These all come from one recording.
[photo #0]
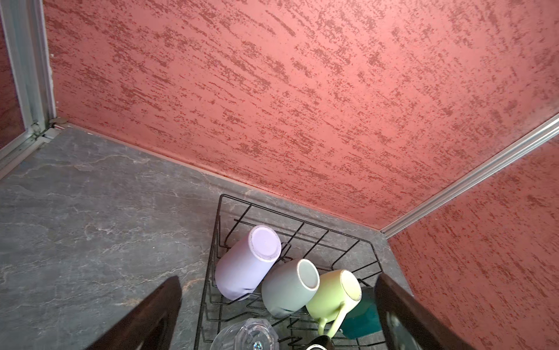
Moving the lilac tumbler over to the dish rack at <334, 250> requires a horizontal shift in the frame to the right.
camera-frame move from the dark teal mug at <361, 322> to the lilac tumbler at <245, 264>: 9.1 inches to the left, 6.3 inches up and 4.0 inches back
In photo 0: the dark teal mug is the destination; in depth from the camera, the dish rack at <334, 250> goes closer
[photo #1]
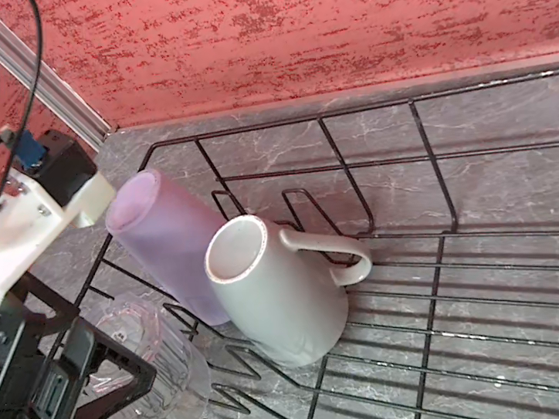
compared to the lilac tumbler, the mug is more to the right in this shot.
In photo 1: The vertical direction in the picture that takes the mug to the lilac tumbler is up.
